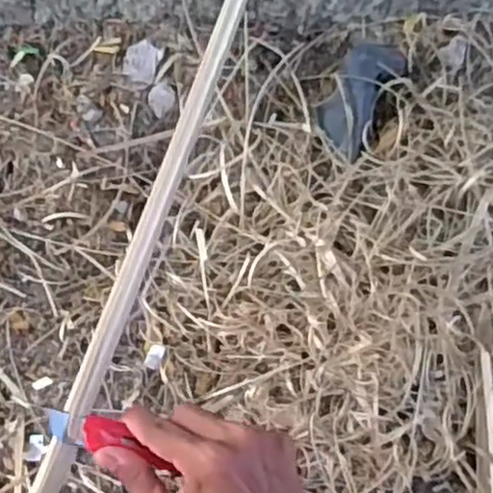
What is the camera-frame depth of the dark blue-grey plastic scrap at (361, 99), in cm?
104.6
